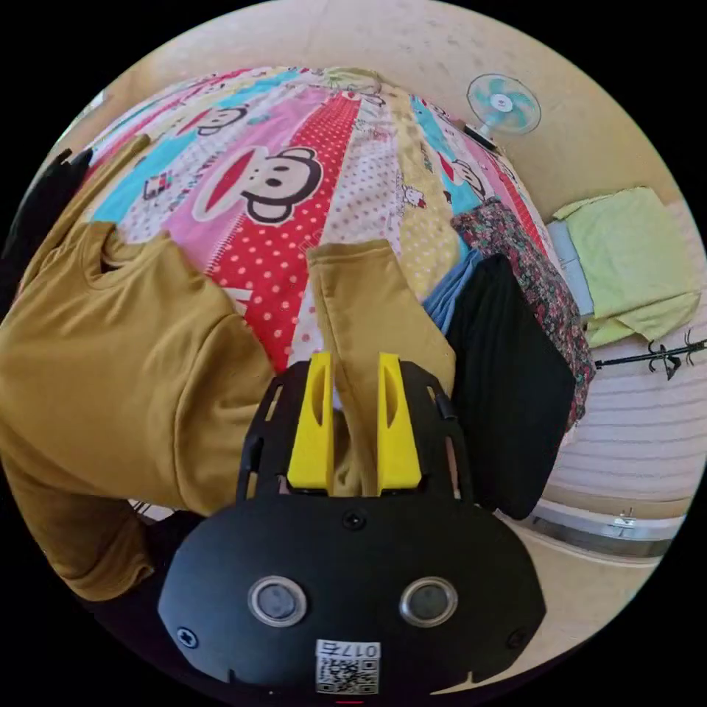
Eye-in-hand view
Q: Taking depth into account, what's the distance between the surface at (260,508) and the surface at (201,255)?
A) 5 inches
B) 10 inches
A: B
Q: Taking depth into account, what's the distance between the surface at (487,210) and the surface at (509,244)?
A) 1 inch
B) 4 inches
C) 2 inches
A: B
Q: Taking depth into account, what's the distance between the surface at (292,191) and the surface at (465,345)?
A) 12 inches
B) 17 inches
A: A
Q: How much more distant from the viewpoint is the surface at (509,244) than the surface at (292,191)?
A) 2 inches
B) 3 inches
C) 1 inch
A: B
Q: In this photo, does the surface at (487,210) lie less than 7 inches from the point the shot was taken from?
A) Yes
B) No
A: B
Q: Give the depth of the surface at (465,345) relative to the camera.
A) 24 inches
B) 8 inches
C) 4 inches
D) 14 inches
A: B
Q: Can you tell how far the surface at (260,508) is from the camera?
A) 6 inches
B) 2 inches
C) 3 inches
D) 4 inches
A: B
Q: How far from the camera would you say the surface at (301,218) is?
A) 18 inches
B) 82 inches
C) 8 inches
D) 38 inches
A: C
